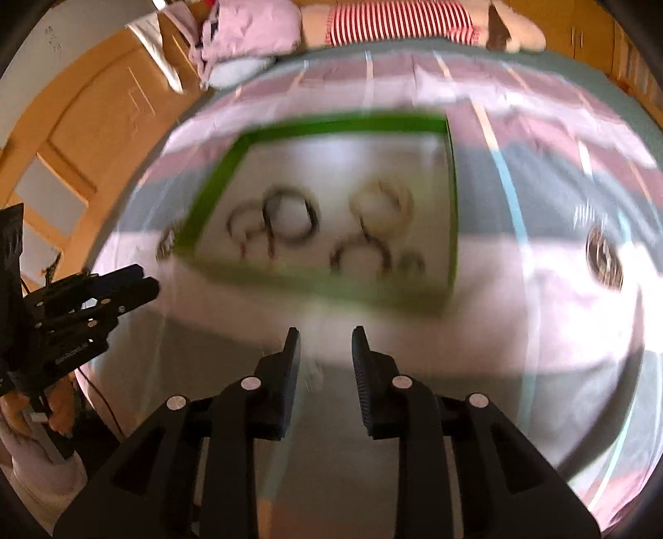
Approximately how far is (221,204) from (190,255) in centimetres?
11.4

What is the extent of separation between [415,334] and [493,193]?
18.9 centimetres

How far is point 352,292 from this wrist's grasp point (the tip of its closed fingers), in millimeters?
70

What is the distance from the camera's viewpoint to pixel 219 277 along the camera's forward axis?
0.267 m

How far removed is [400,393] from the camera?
2.86 inches

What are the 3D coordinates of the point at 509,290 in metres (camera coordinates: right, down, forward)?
(0.171, 0.018, 0.195)

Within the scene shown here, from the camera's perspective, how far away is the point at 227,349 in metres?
0.250

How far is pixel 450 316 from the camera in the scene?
20.4 cm

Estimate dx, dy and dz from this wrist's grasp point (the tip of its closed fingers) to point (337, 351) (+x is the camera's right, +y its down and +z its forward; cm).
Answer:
(0.8, 3.5, 9.1)

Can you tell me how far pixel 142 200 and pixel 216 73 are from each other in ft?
1.812

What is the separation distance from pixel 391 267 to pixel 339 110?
0.334m

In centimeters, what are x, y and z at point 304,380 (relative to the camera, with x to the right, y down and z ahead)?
(-2.1, 10.0, 21.6)

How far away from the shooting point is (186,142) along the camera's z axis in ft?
1.804

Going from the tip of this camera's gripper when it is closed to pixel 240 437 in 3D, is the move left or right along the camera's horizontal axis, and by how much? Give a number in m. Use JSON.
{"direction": "left", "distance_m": 0.024}

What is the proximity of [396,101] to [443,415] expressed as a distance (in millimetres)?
473

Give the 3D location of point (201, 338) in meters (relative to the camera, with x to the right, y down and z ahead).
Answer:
(-0.147, 0.079, 0.265)

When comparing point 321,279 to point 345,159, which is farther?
point 345,159

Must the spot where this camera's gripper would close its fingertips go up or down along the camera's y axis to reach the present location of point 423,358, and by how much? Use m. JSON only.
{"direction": "down", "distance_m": 0.037}

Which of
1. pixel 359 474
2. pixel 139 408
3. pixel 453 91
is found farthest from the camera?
pixel 453 91

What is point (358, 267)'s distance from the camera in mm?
249

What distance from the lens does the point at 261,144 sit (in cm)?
33.2

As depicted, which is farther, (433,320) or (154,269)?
(154,269)

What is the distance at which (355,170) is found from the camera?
1.016ft

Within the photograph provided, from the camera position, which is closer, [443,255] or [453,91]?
[443,255]

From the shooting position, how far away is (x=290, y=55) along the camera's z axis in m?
0.690

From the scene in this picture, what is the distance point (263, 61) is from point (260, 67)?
0.027 metres

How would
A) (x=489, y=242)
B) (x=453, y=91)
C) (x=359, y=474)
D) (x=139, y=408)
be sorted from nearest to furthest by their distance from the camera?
(x=359, y=474), (x=489, y=242), (x=139, y=408), (x=453, y=91)
